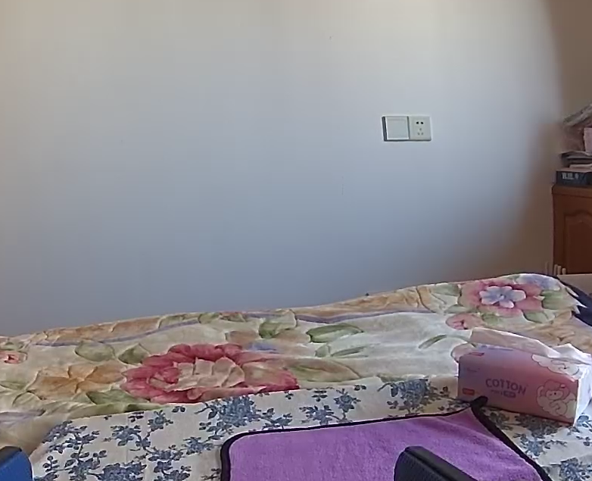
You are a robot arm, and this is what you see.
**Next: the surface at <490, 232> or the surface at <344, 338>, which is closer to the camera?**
surface at <344, 338>

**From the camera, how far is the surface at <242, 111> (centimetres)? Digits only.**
184

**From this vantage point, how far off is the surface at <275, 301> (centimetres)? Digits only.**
192

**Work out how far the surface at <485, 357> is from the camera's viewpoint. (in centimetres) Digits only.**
64

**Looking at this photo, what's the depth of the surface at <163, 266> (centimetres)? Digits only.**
186

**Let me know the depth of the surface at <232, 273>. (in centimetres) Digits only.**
189

